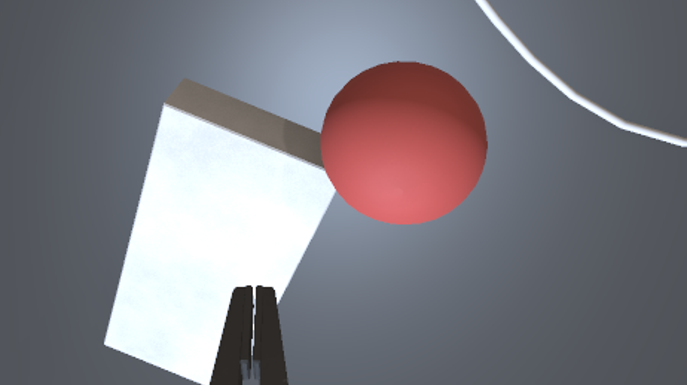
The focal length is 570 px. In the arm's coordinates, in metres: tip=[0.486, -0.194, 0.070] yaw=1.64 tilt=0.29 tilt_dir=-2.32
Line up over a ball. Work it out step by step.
Ball: at (403, 143)
Where the gripper would land: (340, 38)
Offset right in the image ≈ 0.031 m
Offset up in the image ≈ -0.012 m
Image right, in the arm's axes = (cos(yaw), sin(yaw)) = (cos(1.64), sin(1.64)) = (-0.069, 0.998)
Image up, in the arm's axes = (-sin(yaw), cos(yaw)) = (-0.998, -0.069)
Move = offset right × image right + offset up × image up = 0.031 × (-0.069, 0.998) + (-0.012) × (-0.998, -0.069) = (0.010, 0.032) m
Target = tip + move = (0.486, -0.194) + (0.010, 0.032) = (0.496, -0.162) m
Distance to move = √(0.010² + 0.032²) = 0.034 m
Lined up to begin with (within 0.02 m)? 0.034 ≥ 0.02, so no
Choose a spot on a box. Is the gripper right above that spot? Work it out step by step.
Box: at (213, 225)
Where the gripper would land: (340, 38)
Offset right in the image ≈ -0.057 m
Offset up in the image ≈ -0.094 m
Image right, in the arm's axes = (cos(yaw), sin(yaw)) = (cos(1.64), sin(1.64)) = (-0.069, 0.998)
Image up, in the arm's axes = (-sin(yaw), cos(yaw)) = (-0.998, -0.069)
Move = offset right × image right + offset up × image up = -0.057 × (-0.069, 0.998) + (-0.094) × (-0.998, -0.069) = (0.098, -0.050) m
Target = tip + move = (0.486, -0.194) + (0.098, -0.050) = (0.584, -0.244) m
Distance to move = √(0.098² + (-0.050)²) = 0.110 m
Lined up (within 0.02 m)? 0.110 ≥ 0.02, so no
